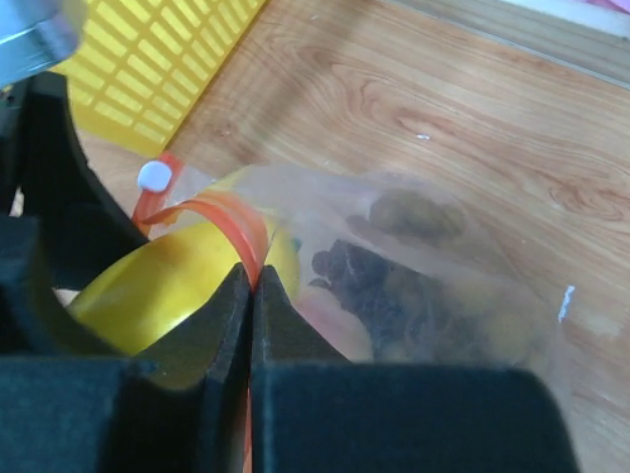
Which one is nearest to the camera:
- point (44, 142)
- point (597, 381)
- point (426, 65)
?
point (44, 142)

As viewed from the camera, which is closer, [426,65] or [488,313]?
[488,313]

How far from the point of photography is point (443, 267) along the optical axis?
13.48 inches

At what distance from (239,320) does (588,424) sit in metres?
0.300

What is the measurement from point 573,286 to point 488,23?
8.01 inches

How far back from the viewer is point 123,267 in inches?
7.54

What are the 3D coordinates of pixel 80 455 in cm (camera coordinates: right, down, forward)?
(-1.4, 1.3, 2.9)

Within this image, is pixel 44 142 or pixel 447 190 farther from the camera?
pixel 447 190

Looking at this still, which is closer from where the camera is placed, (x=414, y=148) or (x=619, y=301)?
(x=619, y=301)

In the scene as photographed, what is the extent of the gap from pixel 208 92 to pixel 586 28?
318 millimetres

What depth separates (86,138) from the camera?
51.1 cm

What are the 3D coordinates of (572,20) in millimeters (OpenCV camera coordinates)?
(167, -141, 325)

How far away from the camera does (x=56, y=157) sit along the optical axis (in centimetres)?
18.2

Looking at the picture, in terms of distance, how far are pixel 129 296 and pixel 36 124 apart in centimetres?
7.3

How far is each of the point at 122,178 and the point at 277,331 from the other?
438 mm

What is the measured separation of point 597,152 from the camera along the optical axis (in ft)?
1.153

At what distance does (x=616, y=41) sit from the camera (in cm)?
31.8

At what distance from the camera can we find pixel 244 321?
0.334 ft

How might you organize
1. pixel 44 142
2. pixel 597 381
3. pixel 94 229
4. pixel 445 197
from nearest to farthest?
pixel 44 142, pixel 94 229, pixel 597 381, pixel 445 197

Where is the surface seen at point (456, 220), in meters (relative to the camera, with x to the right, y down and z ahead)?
(0.101, -0.012, 0.362)

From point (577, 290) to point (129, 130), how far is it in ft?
1.186

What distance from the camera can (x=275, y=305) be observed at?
108mm

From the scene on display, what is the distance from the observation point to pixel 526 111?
0.373m
